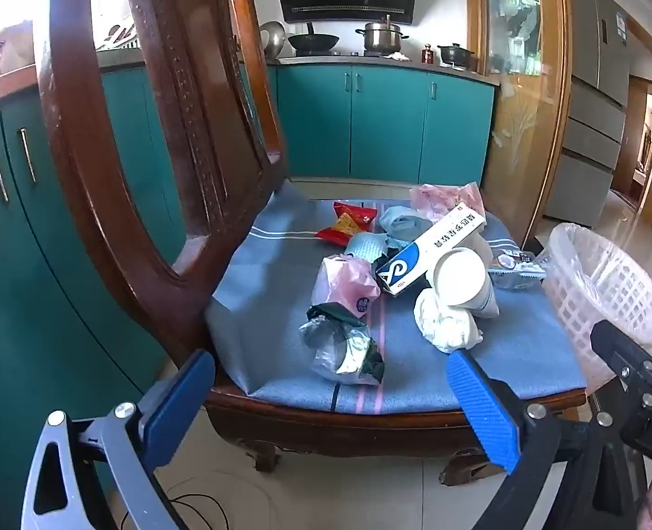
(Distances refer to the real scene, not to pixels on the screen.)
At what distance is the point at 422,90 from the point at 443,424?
160.5 cm

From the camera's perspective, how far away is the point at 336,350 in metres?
0.20

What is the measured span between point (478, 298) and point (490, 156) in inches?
64.45

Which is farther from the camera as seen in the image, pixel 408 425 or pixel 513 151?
pixel 513 151

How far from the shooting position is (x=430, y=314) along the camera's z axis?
24.3 centimetres

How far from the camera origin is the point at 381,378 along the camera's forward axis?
0.21 metres

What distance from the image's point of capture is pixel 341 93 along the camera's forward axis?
136.1 centimetres

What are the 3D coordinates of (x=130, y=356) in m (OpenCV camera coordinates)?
(-0.450, 0.208, 0.512)

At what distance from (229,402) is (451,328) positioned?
0.20 meters

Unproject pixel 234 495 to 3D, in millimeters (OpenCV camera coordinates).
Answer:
(-197, 486, 427)

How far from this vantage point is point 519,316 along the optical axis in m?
0.27

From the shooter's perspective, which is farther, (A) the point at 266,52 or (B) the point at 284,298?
(A) the point at 266,52

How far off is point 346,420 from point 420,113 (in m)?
1.61

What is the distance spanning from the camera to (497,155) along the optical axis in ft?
4.37

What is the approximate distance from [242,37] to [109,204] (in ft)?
1.28

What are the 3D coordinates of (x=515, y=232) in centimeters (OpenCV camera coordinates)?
(94.5, -16.6, 118.0)

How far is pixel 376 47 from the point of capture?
1322mm

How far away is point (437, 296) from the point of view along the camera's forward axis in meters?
0.24

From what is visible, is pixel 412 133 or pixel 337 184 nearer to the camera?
pixel 412 133

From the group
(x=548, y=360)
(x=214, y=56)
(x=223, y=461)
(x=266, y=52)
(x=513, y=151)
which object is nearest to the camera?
(x=548, y=360)

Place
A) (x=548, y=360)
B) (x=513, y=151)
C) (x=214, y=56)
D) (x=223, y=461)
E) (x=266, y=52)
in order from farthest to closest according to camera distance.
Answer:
1. (x=266, y=52)
2. (x=513, y=151)
3. (x=223, y=461)
4. (x=214, y=56)
5. (x=548, y=360)

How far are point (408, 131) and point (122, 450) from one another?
169.8 centimetres

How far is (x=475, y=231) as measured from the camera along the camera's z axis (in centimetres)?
27.9
